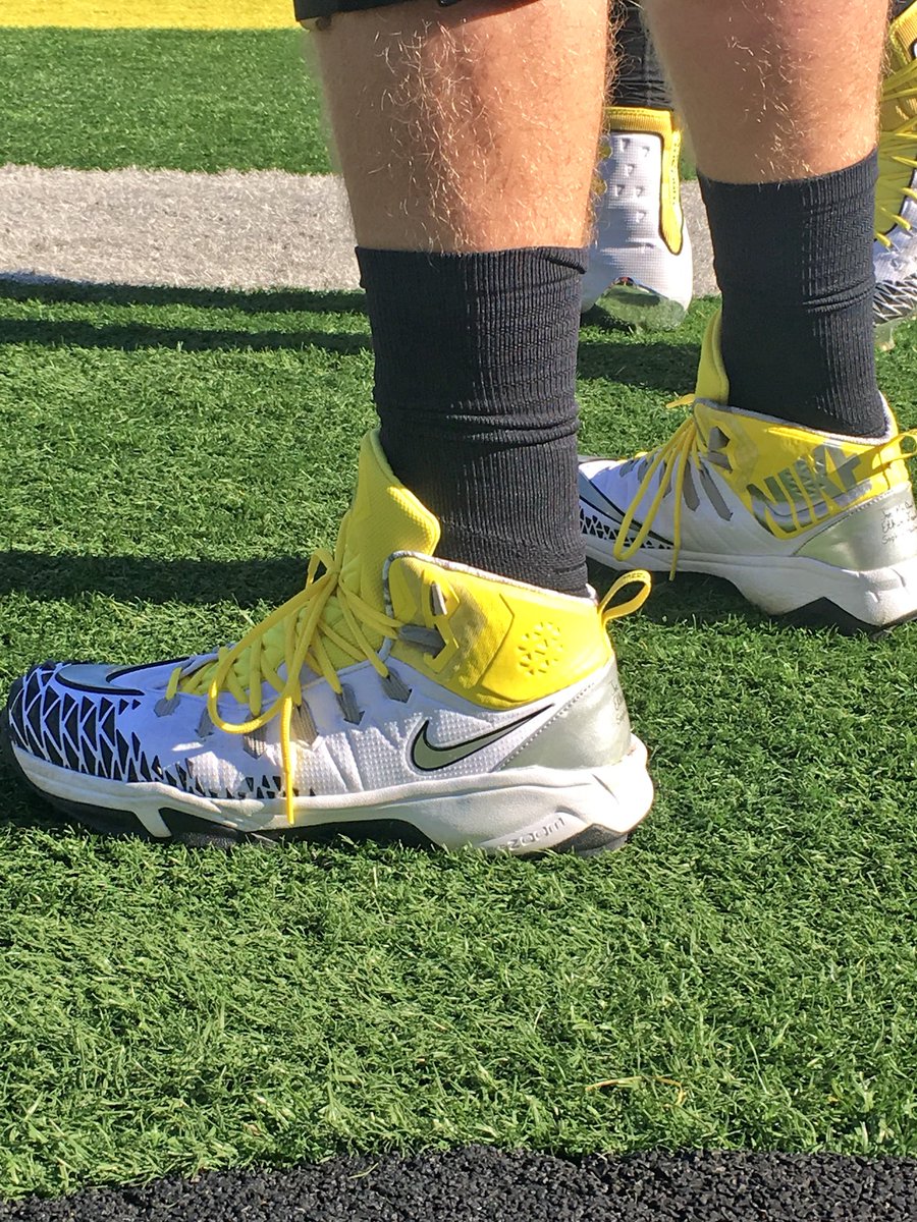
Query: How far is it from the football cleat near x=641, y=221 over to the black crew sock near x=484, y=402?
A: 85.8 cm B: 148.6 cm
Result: A
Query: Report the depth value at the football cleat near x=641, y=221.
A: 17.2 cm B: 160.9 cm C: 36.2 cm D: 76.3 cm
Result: B
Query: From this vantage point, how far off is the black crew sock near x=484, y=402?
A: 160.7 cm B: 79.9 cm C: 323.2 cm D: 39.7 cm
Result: B
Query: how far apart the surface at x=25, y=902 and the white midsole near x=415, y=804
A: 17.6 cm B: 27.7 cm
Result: A
